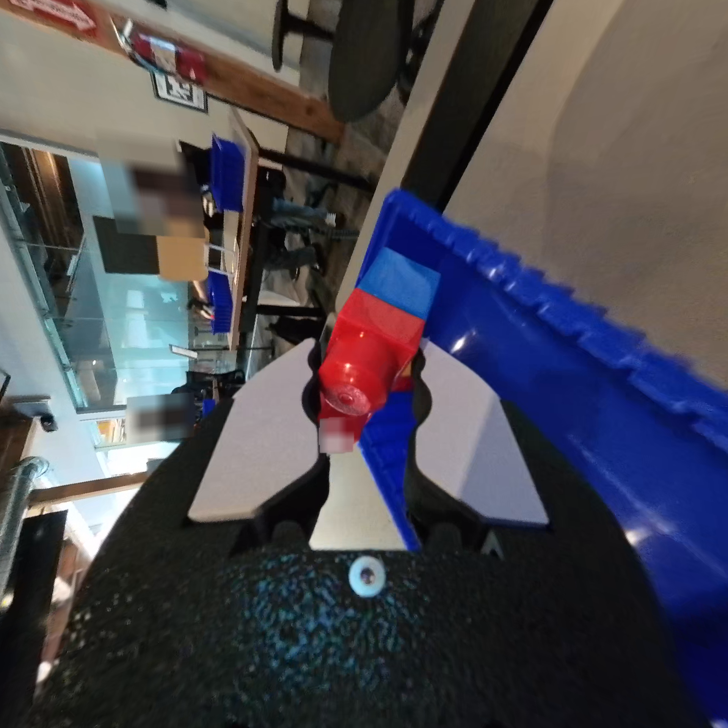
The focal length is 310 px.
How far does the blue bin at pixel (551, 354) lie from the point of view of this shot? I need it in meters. roughly 0.28 m
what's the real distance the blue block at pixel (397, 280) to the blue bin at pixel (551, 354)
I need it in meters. roughly 0.22 m
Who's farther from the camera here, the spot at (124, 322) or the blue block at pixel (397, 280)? the spot at (124, 322)
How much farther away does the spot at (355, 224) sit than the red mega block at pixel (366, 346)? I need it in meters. roughly 1.96 m
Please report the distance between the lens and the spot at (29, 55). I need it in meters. roughly 2.24 m
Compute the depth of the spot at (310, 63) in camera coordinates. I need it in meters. roughly 2.63 m
